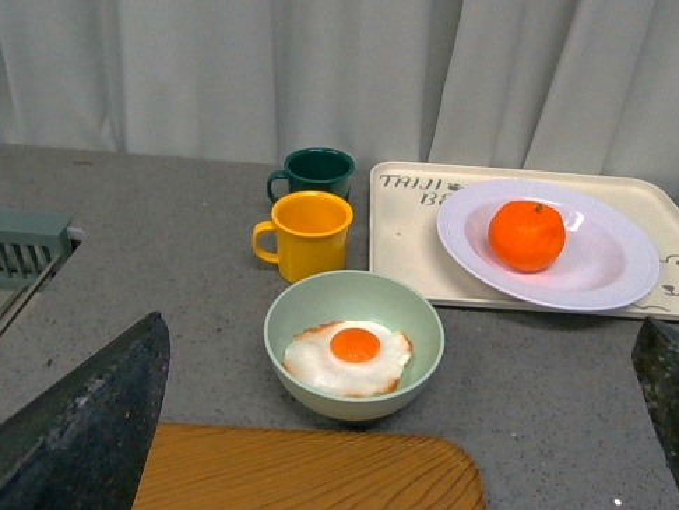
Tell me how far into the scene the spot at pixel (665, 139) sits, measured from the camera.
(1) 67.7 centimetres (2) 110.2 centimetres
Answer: 1
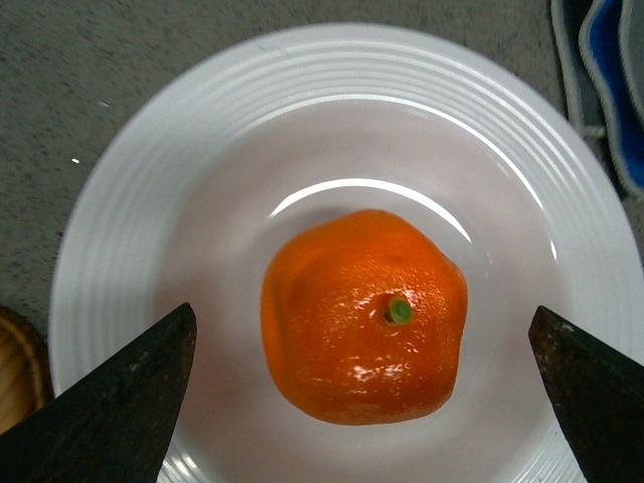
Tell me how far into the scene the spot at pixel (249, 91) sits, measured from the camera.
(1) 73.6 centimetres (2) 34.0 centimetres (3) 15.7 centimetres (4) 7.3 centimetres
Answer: 3
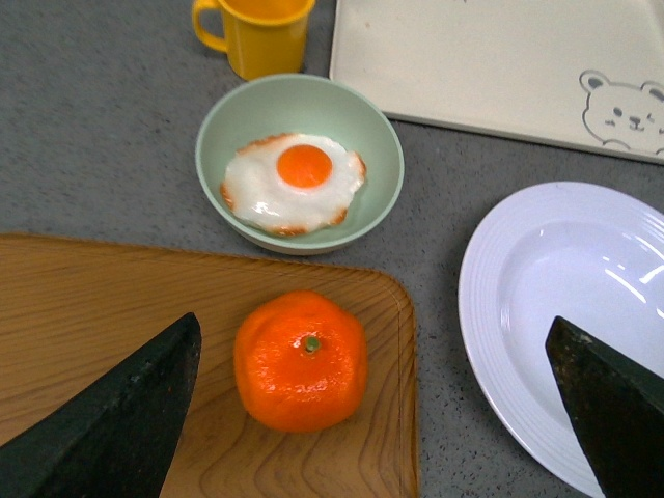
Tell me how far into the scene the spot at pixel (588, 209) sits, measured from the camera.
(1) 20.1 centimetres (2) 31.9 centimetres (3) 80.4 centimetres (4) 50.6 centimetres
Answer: 2
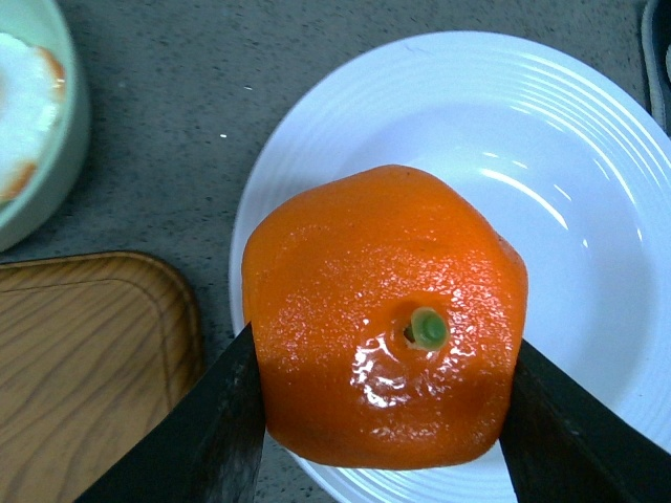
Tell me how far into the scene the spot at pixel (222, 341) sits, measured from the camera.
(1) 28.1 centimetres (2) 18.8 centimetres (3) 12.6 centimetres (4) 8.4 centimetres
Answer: 2
